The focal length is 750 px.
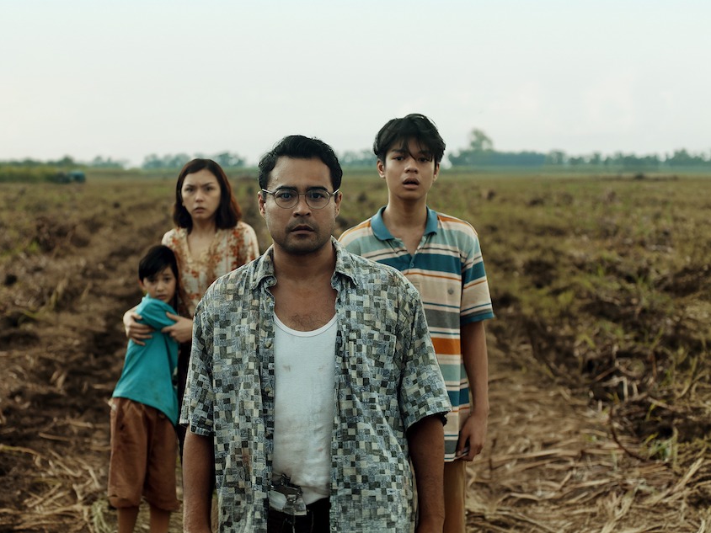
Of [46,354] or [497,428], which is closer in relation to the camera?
[497,428]

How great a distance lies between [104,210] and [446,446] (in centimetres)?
2302

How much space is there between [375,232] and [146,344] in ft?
3.76

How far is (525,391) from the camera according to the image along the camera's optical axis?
6.36 meters

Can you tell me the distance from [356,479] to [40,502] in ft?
9.79

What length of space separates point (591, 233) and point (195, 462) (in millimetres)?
13761

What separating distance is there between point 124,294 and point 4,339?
9.47 feet

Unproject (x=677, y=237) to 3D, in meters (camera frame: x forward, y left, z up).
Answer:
(9.53, -3.93, 0.36)

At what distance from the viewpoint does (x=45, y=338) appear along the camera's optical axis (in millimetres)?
7362

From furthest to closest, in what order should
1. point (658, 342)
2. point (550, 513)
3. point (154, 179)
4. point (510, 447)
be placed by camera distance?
point (154, 179)
point (658, 342)
point (510, 447)
point (550, 513)

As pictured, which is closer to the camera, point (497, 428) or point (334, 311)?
point (334, 311)

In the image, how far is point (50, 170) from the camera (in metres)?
43.6

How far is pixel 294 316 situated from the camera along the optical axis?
188 cm

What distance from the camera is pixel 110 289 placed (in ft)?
34.3

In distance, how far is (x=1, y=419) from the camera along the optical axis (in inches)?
200

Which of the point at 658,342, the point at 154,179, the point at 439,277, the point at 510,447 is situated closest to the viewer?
the point at 439,277

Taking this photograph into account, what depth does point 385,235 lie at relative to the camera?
101 inches

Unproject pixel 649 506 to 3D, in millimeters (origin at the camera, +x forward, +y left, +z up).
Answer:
(4216, -1587, -1302)

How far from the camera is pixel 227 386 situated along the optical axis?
1.83 m

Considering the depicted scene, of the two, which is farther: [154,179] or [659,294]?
[154,179]

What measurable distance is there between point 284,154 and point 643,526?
3.10 metres

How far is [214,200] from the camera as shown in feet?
10.4

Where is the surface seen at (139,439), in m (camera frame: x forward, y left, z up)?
(3.07, 0.89, -0.71)
